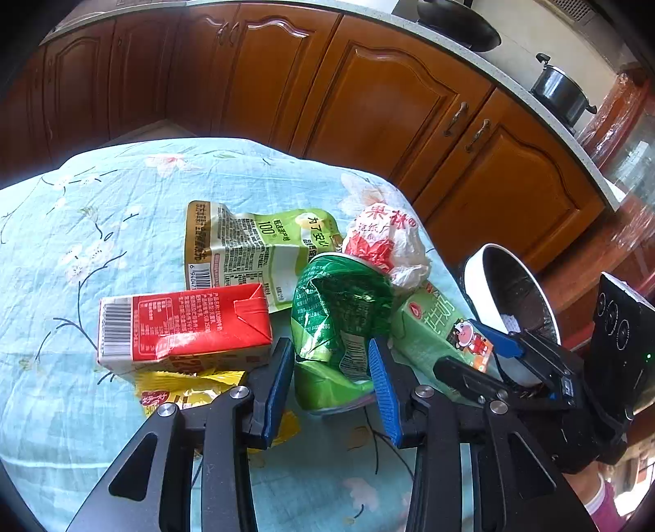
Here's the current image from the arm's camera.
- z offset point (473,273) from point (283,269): 92 mm.
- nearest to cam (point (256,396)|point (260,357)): Point (256,396).
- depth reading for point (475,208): 664 mm.
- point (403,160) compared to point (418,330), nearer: Point (418,330).
